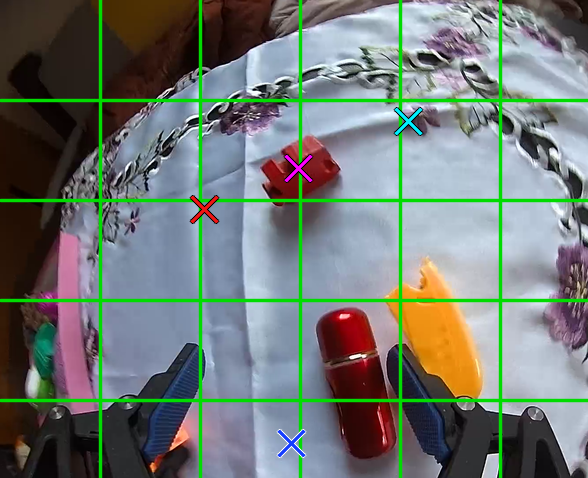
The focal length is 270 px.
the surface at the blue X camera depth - 116 millimetres
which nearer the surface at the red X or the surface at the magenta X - the surface at the magenta X
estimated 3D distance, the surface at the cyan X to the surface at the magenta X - 86 millimetres
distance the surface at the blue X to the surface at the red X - 170 millimetres
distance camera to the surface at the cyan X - 163 millimetres
